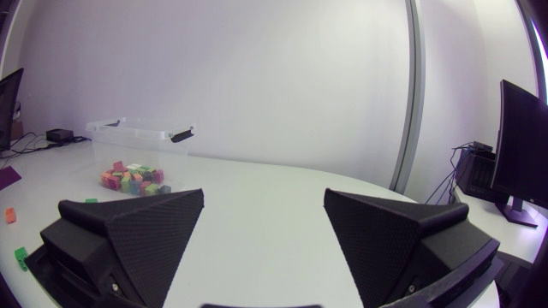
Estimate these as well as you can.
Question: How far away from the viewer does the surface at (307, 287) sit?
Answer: The depth is 9.0 inches.

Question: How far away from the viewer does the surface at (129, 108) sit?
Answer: The depth is 29.7 inches.

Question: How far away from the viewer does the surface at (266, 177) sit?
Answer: The depth is 26.1 inches.

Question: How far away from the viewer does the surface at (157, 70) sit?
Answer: The depth is 28.5 inches.

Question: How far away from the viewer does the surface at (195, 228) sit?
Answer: The depth is 13.6 inches.

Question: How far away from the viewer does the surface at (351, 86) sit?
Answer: The depth is 30.0 inches.

